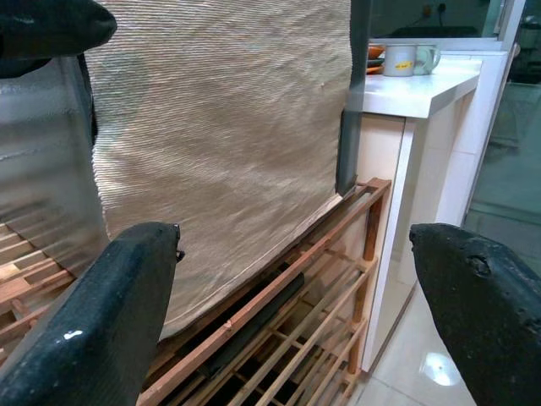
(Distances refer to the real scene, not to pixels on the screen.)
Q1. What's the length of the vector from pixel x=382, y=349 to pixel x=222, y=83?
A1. 95 cm or so.

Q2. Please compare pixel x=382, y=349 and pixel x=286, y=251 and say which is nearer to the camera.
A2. Looks like pixel x=286, y=251.

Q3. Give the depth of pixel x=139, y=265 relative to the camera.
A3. About 7 cm from the camera.

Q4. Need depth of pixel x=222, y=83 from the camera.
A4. About 26 cm.

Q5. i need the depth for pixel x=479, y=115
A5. Roughly 93 cm.

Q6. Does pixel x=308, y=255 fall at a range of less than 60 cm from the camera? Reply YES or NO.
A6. YES

